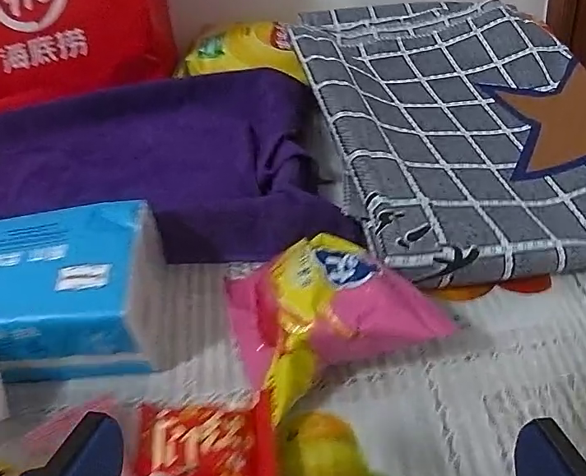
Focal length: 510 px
Q1. The red packet at pixel 210,453 vs the folded grey checked cloth at pixel 481,132: is the first one farther from the camera?
A1. nope

Q2. depth from camera for pixel 518,150
(Unit: mm) A rough figure will do.
A2. 358 millimeters, roughly.

Q3. How much farther away does pixel 200,223 sit than pixel 392,430 (mm)? A rough figure will do.
A3. The gap is 77 millimeters.

Q4. Which is nearer in depth, pixel 263,217 or pixel 90,311?
A4. Pixel 90,311 is closer.

